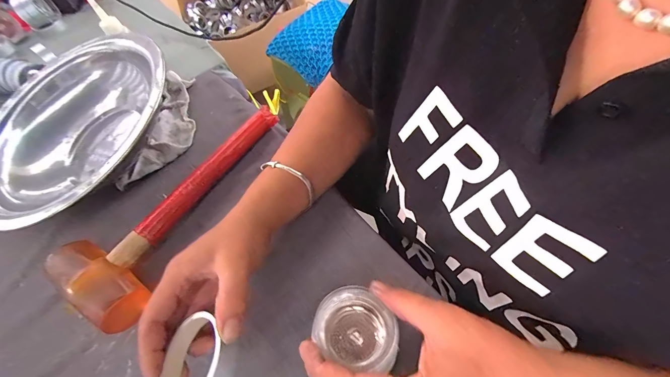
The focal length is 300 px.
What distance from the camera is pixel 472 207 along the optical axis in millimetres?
224

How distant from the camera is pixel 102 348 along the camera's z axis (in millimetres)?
311

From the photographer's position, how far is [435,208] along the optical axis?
9.97 inches

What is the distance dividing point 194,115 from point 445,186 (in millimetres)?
398

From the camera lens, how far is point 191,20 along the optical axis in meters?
1.313

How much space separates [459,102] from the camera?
0.725 feet

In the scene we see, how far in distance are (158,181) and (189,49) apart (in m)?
0.295

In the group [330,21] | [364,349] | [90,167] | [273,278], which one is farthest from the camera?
[330,21]

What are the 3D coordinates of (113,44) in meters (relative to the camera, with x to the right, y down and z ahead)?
(-0.327, -0.213, 0.438)

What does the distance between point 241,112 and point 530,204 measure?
16.49 inches

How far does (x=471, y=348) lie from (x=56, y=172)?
50.6 cm

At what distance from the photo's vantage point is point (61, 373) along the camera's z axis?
300 mm

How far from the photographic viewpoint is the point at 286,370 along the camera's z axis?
0.950 feet

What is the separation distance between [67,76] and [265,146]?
0.312 m

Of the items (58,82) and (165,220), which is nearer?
(165,220)

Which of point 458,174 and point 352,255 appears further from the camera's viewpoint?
point 352,255

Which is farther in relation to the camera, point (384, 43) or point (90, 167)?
point (90, 167)

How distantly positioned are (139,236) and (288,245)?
16.5 cm

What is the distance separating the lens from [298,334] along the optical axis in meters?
0.307

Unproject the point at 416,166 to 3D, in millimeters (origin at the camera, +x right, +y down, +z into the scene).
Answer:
(70, -19, 257)

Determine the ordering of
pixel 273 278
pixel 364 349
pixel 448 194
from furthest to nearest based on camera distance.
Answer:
pixel 273 278 > pixel 448 194 > pixel 364 349

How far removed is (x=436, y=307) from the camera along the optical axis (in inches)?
8.22

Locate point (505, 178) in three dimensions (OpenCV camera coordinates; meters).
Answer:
(0.119, -0.007, 0.208)
